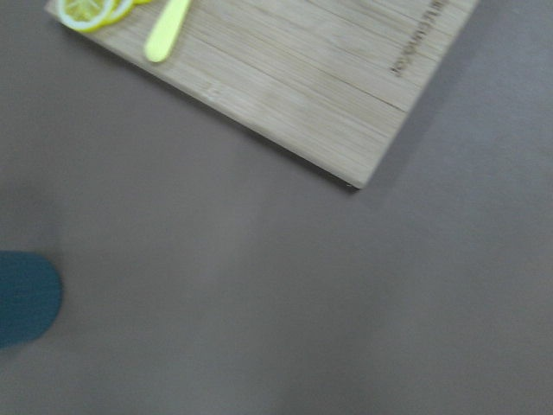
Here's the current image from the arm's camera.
Prompt: I want to know how far the spot at pixel (52,347) is from the camera.
Response: 33.9 cm

Prompt: I want to know how far the spot at pixel (254,201) is from the camera.
Response: 32.6 cm

Prompt: I want to know how far the spot at pixel (79,396) is from the camera.
Response: 33.0 cm

Prompt: I want to know how far the spot at pixel (359,98) is from the camera.
Response: 30.5 cm

Prompt: I want to know how far the spot at pixel (313,138) is from the camera.
Response: 30.8 cm

Prompt: I want to know how far the spot at pixel (121,342) is from the camera.
Response: 33.0 cm

Prompt: What's the range from the camera to the spot at pixel (289,275)?
Response: 31.5 cm

